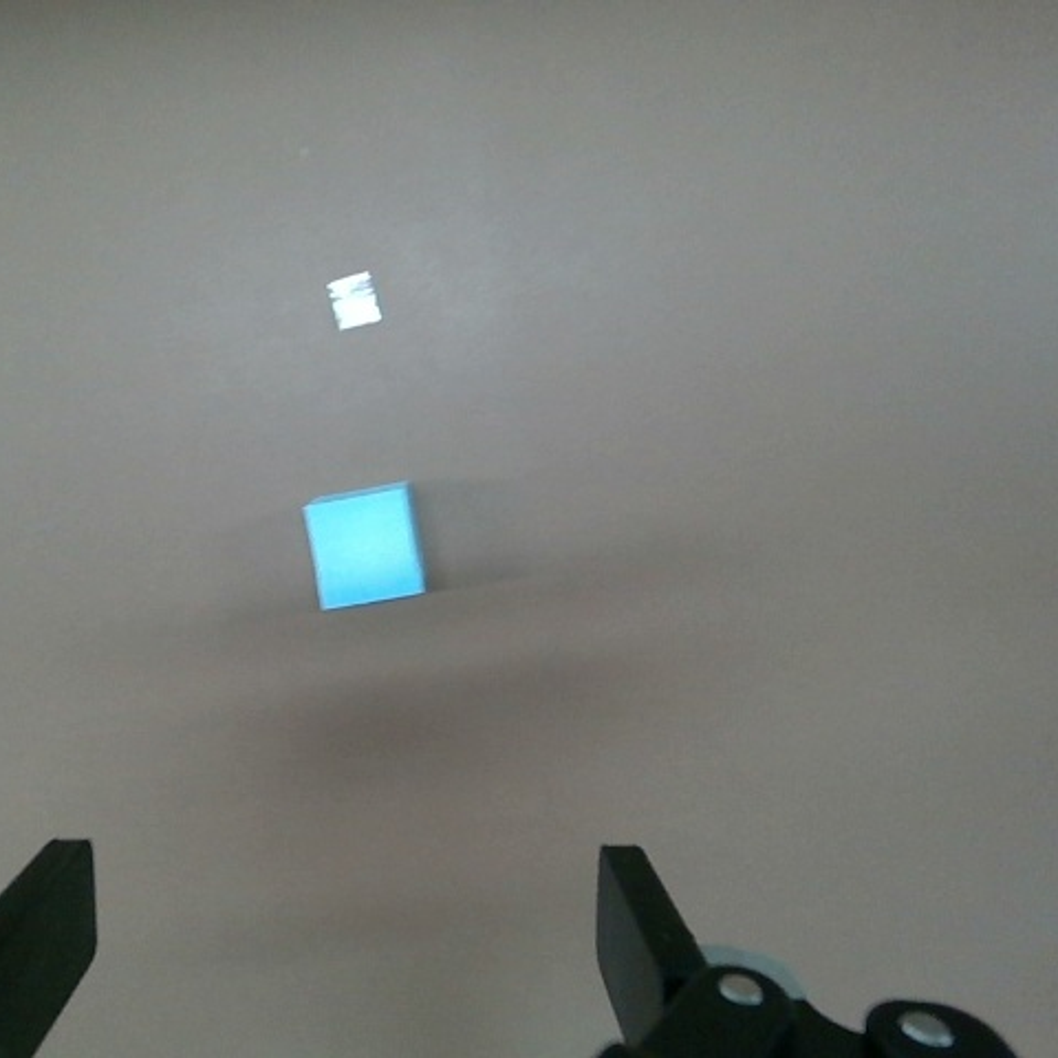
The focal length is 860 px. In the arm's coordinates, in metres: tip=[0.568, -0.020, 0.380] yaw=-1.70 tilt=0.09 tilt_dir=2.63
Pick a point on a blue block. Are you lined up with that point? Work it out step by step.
Blue block: pixel (364, 545)
Spot straight below the gripper: (405, 546)
Error right in the picture ≈ -0.023 m
Error up in the picture ≈ 0.001 m
Picture right, in the arm's axes = (cos(yaw), sin(yaw)) = (cos(-1.70), sin(-1.70)) = (-0.129, -0.992)
Picture up, in the arm's axes = (-sin(yaw), cos(yaw)) = (0.992, -0.129)
Move = error right × picture right + error up × picture up = -0.023 × (-0.129, -0.992) + 0.001 × (0.992, -0.129) = (0.004, 0.023) m
Target = tip + move = (0.568, -0.020) + (0.004, 0.023) = (0.572, 0.003) m
Distance to move = √(0.004² + 0.023²) = 0.023 m
Lined up (within 0.02 m)? 0.023 ≥ 0.02, so no
